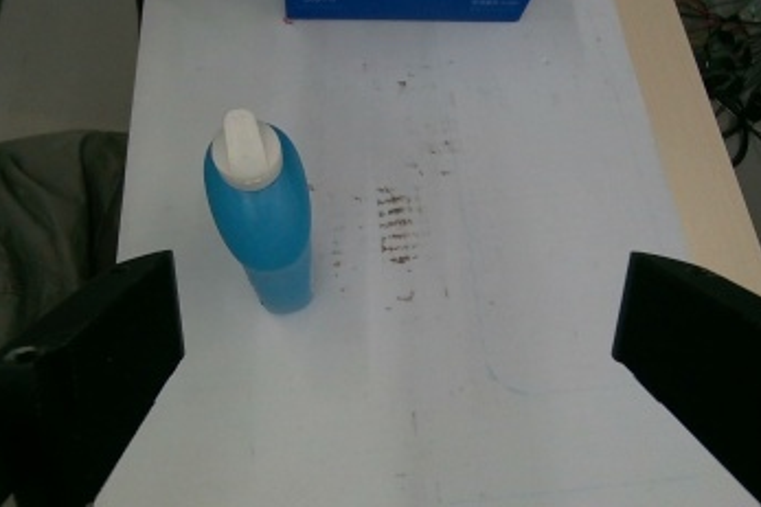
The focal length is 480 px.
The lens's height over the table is 39.2 cm.
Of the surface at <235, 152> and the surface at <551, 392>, the surface at <551, 392> is lower.
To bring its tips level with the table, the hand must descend 28.4 cm.
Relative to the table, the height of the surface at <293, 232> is 15.4 cm.
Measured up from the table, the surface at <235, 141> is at 19.3 cm.
